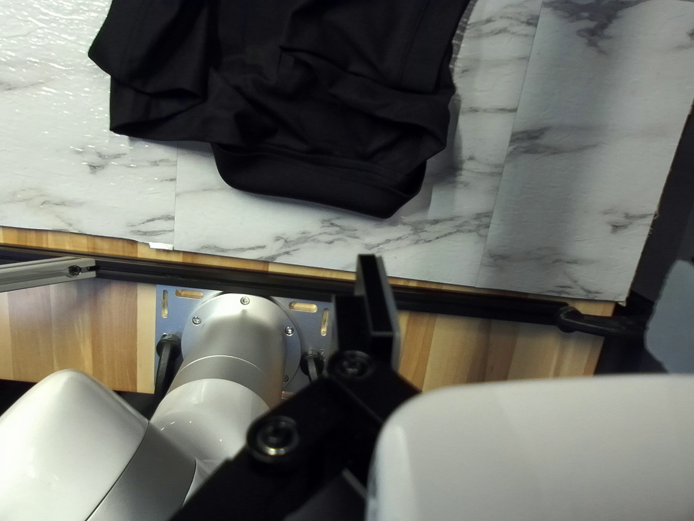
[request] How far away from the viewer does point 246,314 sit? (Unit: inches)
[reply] 18.7
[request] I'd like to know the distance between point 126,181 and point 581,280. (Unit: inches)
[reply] 18.2
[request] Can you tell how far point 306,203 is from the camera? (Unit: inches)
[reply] 19.4
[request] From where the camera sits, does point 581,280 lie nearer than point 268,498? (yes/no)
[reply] no
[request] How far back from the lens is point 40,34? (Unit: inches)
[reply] 17.0
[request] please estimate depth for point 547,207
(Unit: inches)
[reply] 20.0
